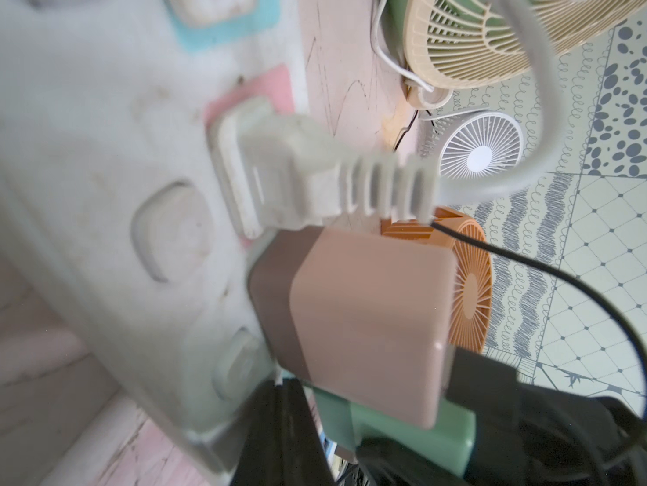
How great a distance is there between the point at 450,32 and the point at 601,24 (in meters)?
0.13

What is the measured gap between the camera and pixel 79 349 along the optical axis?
0.07 m

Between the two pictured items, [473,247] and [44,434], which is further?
[473,247]

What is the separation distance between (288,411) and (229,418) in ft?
0.05

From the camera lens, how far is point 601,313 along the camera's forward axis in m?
0.57

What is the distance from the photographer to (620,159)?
0.54m

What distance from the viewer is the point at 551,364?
59.9 cm

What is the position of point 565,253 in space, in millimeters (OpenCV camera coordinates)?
(414, 15, 579)

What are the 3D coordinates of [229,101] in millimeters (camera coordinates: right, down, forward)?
(-20, -27, 58)

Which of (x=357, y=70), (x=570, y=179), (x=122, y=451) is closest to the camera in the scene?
(x=122, y=451)

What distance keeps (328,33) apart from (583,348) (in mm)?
671

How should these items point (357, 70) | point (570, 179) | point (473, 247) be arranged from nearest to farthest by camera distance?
point (357, 70), point (473, 247), point (570, 179)

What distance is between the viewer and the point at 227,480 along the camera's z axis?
8.0 cm

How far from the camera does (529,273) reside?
604 millimetres

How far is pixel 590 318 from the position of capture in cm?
57.2

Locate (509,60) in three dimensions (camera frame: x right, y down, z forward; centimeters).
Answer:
(14.7, -13.8, 25.4)

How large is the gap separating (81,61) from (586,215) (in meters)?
0.71

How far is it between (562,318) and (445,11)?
1.899ft

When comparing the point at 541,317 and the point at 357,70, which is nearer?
the point at 357,70

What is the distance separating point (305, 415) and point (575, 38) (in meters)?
0.33

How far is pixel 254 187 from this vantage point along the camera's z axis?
0.203ft

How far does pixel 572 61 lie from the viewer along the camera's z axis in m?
0.55
